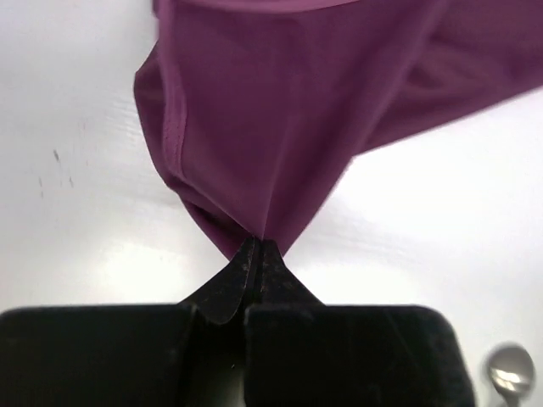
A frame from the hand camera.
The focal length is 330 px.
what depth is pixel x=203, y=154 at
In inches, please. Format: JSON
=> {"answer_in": 9.4}
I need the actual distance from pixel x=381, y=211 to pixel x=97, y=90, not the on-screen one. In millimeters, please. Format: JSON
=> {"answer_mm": 231}
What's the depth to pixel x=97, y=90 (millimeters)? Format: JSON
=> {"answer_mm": 226}
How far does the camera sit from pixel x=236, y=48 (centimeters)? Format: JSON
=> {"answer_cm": 23.7}
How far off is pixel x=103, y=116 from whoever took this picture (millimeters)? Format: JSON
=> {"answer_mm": 230}
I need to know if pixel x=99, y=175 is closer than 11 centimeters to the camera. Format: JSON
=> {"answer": false}
